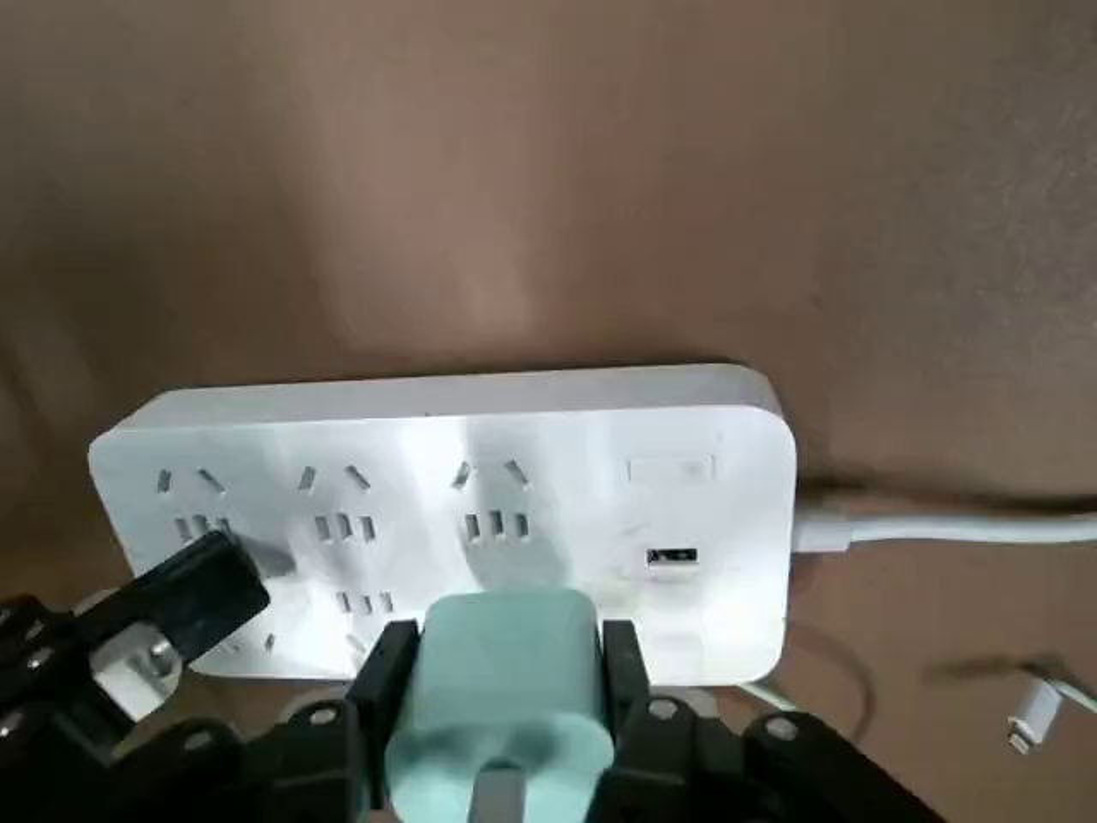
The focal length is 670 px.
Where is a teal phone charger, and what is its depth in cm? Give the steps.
Pixel: (499, 671)
Edges: (403, 705), (602, 705)
Size in the image = 602 - 403 = 199 px
True size ~ 3.7 cm
Depth = focal length * true size / size in the image = 670 * 3.7 / 199 = 12.5 cm
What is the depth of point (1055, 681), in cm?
20.9
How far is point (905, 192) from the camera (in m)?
0.154
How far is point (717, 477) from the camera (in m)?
0.157
